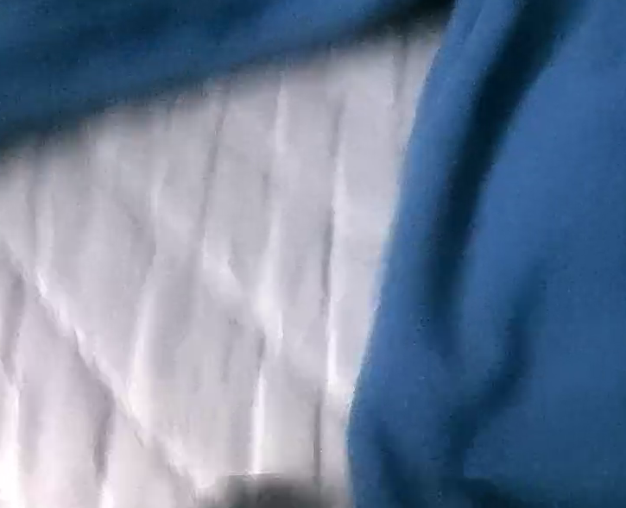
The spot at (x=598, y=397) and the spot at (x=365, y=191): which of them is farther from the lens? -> the spot at (x=365, y=191)
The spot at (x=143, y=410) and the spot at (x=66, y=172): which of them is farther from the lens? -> the spot at (x=66, y=172)
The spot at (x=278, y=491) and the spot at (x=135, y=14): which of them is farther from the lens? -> the spot at (x=135, y=14)
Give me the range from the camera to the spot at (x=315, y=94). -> roughly 250 millimetres
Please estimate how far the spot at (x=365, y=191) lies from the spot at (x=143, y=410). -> roughly 105 millimetres
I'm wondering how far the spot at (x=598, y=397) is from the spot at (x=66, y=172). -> roughly 195 millimetres
